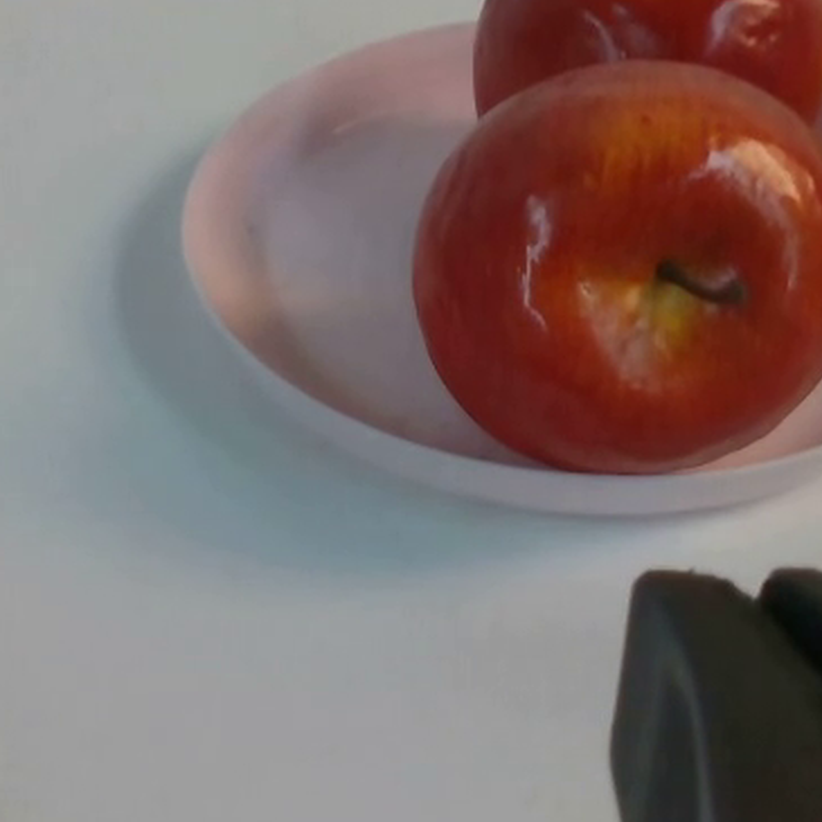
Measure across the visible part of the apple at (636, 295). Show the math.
Physical span ~ 7.7 cm
Opposite edges: (636, 61), (636, 471)
Apparent span = 471 - 61 = 410 px
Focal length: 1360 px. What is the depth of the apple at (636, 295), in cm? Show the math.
Depth = focal length * physical span / apparent span = 1360 * 7.7 / 410 = 25.5 cm
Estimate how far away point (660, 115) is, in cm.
24.5
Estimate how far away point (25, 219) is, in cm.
37.3
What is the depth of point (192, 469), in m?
0.298
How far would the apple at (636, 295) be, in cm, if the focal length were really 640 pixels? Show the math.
Depth = focal length * physical span / apparent span = 640 * 7.7 / 410 = 12.0 cm
